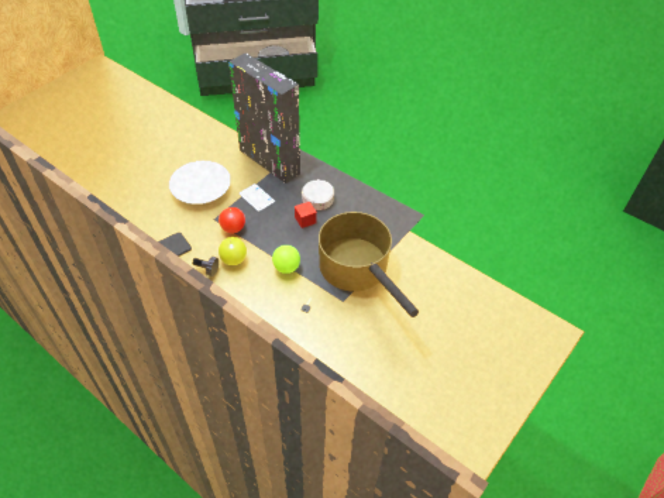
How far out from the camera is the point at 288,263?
1439mm

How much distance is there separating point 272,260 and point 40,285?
55.4cm

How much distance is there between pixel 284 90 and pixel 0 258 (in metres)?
0.85

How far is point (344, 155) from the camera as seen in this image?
281.0cm

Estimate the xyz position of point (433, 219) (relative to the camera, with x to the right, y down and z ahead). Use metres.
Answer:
(0.417, -0.122, 2.569)

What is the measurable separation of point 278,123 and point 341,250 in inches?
13.91

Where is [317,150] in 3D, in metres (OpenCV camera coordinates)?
(-0.065, -0.450, 2.831)

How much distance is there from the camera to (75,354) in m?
1.73

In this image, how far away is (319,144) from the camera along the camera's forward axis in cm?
285.6

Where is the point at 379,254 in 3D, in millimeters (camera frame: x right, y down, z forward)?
(117, 14, 1525)

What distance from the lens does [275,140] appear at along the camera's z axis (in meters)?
1.60

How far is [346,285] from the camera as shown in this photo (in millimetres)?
1441

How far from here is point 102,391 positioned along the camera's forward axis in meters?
1.83

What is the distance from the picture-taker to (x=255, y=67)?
1531 mm

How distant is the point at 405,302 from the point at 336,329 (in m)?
0.18

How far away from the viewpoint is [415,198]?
2.65 metres
